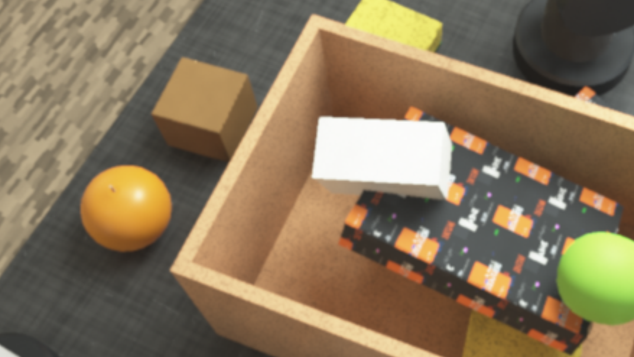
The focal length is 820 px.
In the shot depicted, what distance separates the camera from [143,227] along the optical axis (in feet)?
2.589

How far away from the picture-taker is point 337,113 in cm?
85.6

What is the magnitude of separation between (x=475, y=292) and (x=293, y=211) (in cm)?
24.8

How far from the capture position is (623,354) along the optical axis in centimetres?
73.5

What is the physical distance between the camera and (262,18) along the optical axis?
0.956 metres

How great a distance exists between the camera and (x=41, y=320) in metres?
0.817

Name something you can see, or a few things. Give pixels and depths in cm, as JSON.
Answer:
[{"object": "box", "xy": [205, 109], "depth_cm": 83.1}, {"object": "book", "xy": [487, 236], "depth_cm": 66.9}, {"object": "block", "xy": [383, 156], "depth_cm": 64.3}]

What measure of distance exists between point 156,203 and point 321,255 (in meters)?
0.163

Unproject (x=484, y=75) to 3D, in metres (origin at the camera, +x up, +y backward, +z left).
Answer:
(0.088, -0.692, -0.144)

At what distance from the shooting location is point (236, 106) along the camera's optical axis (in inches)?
33.05

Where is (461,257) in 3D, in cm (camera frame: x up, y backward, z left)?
(-6.4, -65.3, -11.6)

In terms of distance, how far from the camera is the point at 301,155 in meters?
0.807

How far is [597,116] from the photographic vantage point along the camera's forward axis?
663 mm
